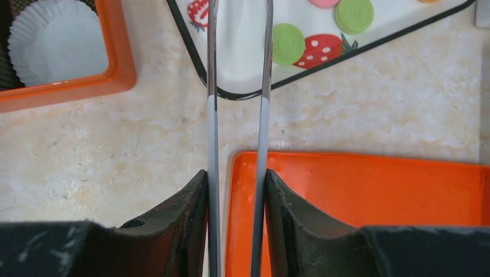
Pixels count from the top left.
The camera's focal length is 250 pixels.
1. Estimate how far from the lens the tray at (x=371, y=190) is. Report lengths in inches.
11.7 in.
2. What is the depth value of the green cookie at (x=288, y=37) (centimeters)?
27.2 cm.
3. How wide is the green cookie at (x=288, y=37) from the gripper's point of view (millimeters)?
36 mm.
